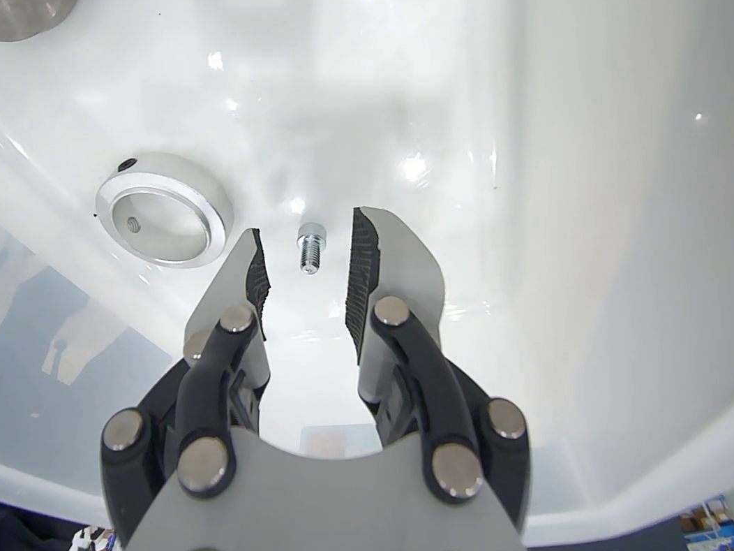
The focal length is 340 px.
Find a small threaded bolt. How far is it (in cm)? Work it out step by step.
Location: (312, 235)
Endpoints: (311, 223), (311, 274)
Size in the image = 274 - 223 = 51 px
Actual size: about 2.2 cm
Distance = focal length * actual size / size in the image = 340 * 2.2 / 51 = 14.7 cm
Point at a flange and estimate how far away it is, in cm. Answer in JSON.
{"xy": [172, 195], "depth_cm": 12.3}
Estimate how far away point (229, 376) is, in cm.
7.3
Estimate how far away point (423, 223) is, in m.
0.142
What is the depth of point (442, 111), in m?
0.108
